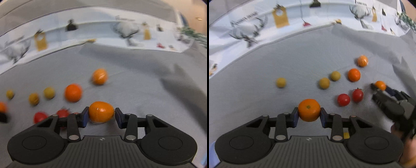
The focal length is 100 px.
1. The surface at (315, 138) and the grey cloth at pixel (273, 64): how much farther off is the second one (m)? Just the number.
0.211
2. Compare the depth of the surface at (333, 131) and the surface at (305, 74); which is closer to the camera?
surface at (333, 131)
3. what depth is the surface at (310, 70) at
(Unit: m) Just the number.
0.265
